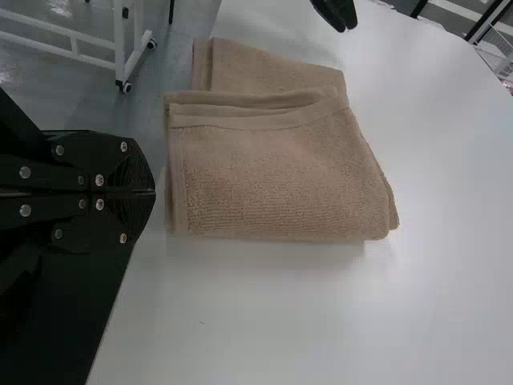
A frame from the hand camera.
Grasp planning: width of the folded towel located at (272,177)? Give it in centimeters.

18.0

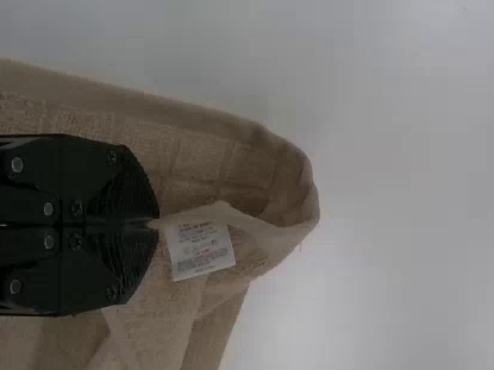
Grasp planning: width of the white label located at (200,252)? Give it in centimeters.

3.4

